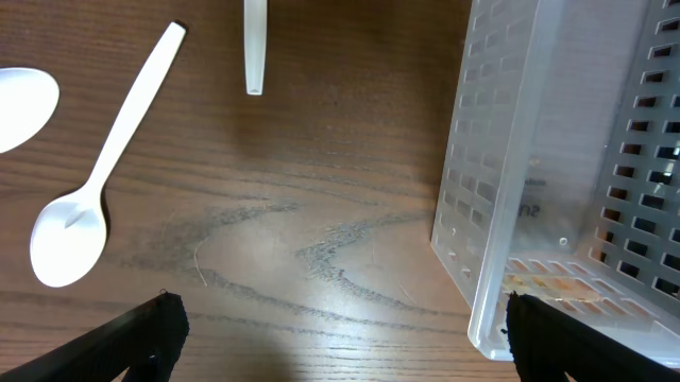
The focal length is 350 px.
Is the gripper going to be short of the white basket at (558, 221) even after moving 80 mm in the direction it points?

Yes.

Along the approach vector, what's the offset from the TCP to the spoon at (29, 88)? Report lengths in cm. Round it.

Around 11 cm.

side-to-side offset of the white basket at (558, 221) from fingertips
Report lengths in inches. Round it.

6 in right.

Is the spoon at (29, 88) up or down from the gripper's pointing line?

Up.

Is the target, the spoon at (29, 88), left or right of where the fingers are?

Left.

